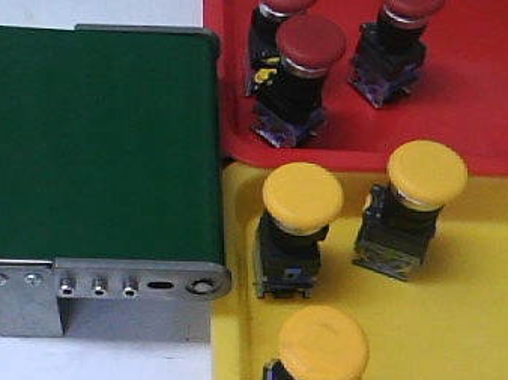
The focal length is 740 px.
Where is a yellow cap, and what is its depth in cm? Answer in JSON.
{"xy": [323, 349], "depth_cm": 30.3}
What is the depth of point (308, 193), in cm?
34.3
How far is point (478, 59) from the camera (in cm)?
50.5
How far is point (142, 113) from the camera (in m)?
0.37
